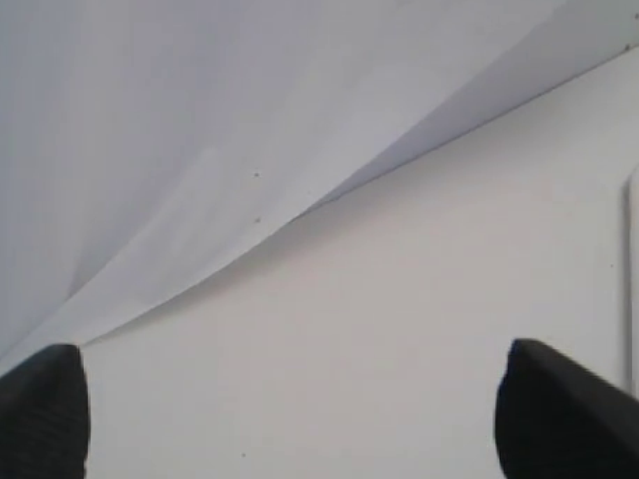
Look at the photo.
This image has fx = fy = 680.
Question: Can you tell me whether the surface at (x=275, y=256) or the surface at (x=331, y=347) is closer to the camera?
Answer: surface at (x=331, y=347)

Question: Find the distance between the surface at (x=423, y=115) and the camera. Give it in centimeters. Leave out the unit.
Answer: 60.8

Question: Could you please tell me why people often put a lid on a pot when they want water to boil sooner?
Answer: A lid traps heat and steam inside the pot, so the water warms up faster.

Question: Depth ordering question: the surface at (x=286, y=233) in front of the spot at (x=49, y=101) relative to the camera? Reply YES or NO.
Answer: NO

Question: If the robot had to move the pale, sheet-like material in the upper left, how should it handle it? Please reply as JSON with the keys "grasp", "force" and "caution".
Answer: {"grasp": "pinch the free lower edge", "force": "gentle", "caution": "move slowly, as it may be thin and could crease or tear"}

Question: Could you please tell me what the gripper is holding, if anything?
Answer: The gripper doesn't appear to be holding anything, as there is only a plain pale surface visible between its two dark fingers.

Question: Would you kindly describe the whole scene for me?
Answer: The view is mostly filled with plain, pale surfaces. A smooth whitish sheet-like material slants across the upper left, with a few tiny dark specks on it, above a flat off-white area. Two dark shapes, probably gripper fingers, show at the bottom corners, and part of a pale object is just visible at the right edge.

Question: Camera-to-surface at (x=581, y=14) range in centimeters? Leave out the unit.
Answer: 60.3

